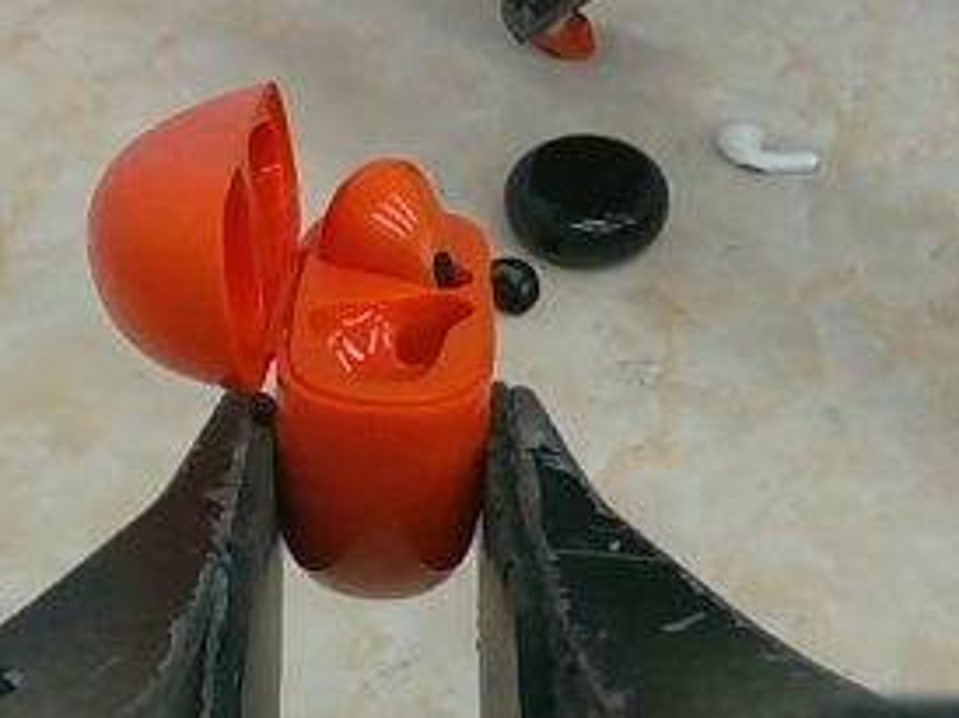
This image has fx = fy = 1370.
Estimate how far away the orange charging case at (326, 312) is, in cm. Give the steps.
Physical size ≈ 4.7 cm
Edge pixels: (177, 117), (478, 512)
Size in the image = √((478 − 177)² + (512 − 117)²) = 497 px
Depth = focal length × physical size ÷ size in the image = 1370 × 4.7 ÷ 497 = 13.0 cm
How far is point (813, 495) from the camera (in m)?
0.341
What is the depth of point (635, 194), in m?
0.404
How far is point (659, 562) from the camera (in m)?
0.094
